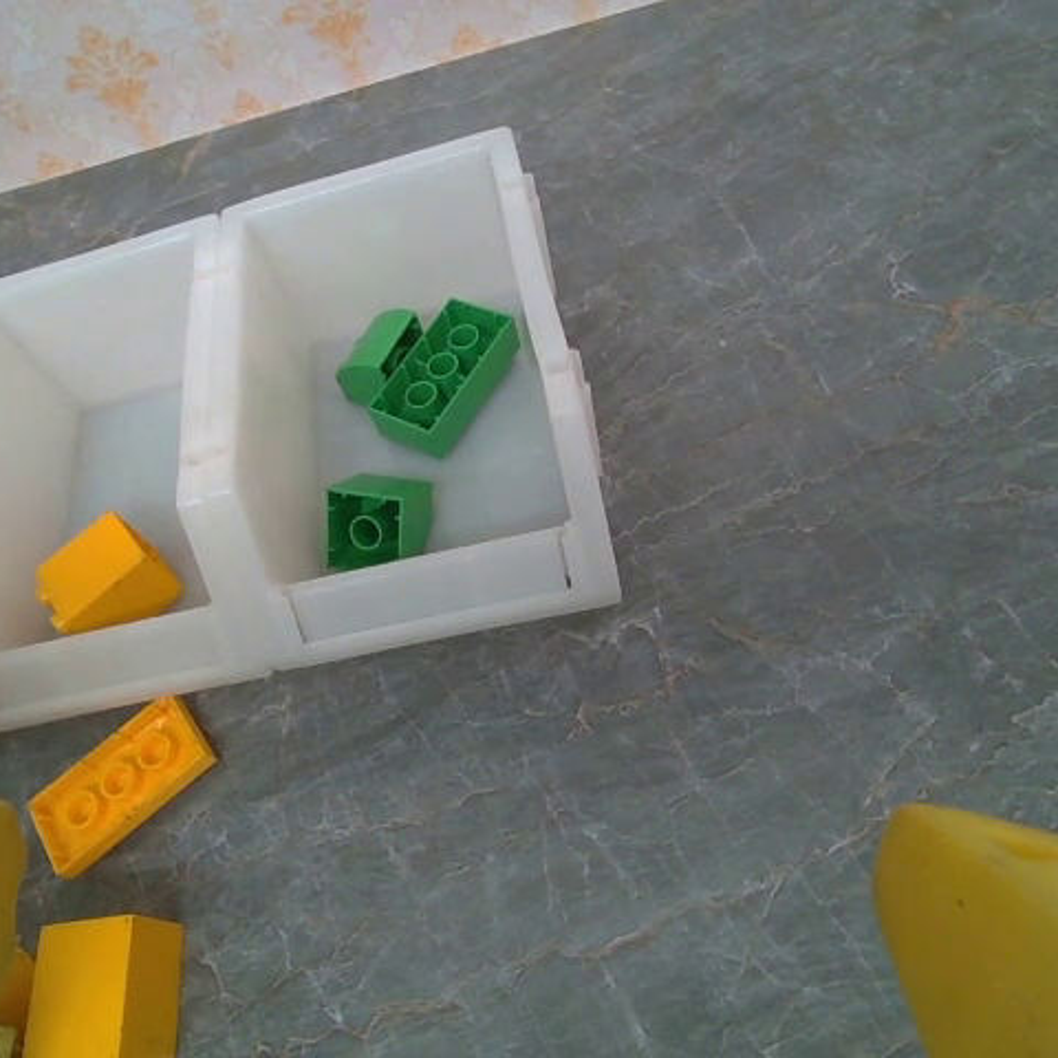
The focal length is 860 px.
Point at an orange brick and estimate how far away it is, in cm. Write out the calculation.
Location: (159, 754)
Edge pixels: (45, 844), (195, 724)
Apparent span = √((195 − 45)² + (844 − 724)²) = 192 px
True span ≈ 6.7 cm
Distance from the camera = focal length × true span ÷ apparent span = 860 × 6.7 ÷ 192 = 30.0 cm
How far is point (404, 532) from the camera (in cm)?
31.3
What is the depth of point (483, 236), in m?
0.353
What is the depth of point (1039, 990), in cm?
6.9
